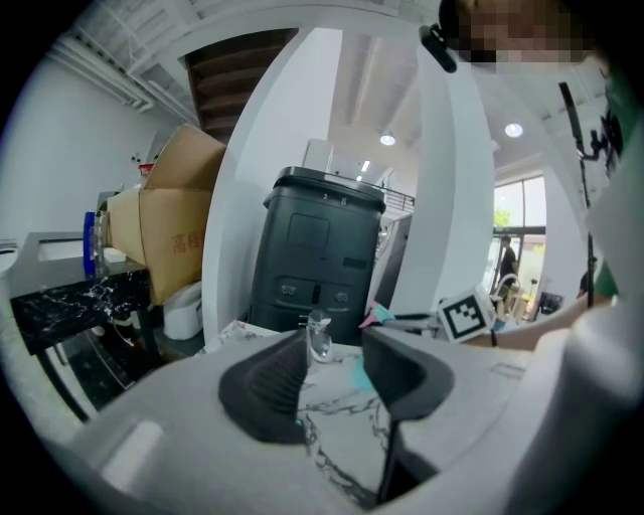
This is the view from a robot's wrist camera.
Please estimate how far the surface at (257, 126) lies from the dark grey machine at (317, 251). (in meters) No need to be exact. 0.65 m
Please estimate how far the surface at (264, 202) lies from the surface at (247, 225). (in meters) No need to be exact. 0.16 m
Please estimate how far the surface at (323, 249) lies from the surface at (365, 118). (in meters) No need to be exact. 5.89 m
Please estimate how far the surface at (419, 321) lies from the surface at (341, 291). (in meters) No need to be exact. 0.42 m
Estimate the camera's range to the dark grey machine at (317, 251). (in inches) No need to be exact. 24 in
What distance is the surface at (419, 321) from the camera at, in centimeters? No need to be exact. 23 cm
